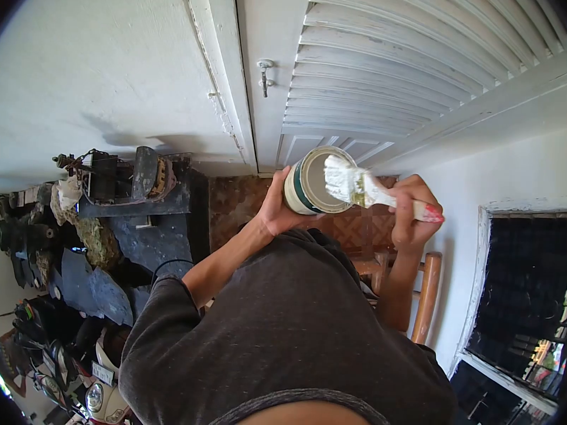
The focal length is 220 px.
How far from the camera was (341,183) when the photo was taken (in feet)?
1.032

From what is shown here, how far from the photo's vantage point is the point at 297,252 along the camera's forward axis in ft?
1.334

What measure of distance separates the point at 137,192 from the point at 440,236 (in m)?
1.506

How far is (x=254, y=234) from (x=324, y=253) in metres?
0.144

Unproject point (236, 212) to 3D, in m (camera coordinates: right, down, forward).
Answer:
(-0.302, 0.002, 1.384)

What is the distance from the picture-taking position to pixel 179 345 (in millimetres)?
180

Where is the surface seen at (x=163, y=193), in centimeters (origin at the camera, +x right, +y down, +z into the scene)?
(-41.3, -6.5, 66.7)

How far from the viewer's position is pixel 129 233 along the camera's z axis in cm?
89.0

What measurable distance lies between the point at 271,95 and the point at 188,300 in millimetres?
445

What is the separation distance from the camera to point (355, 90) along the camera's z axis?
1.354 feet

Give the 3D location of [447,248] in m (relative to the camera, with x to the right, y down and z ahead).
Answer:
(0.970, 0.214, 1.013)

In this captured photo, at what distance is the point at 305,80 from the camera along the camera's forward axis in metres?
0.379

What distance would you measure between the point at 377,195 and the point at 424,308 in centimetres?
99.9

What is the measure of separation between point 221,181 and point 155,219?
0.610m

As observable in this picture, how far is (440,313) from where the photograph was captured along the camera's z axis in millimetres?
994

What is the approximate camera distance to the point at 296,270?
1.120 feet

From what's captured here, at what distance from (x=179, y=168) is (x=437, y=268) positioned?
128.7 centimetres

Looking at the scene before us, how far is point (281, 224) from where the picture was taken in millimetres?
425

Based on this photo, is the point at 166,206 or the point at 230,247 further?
the point at 166,206
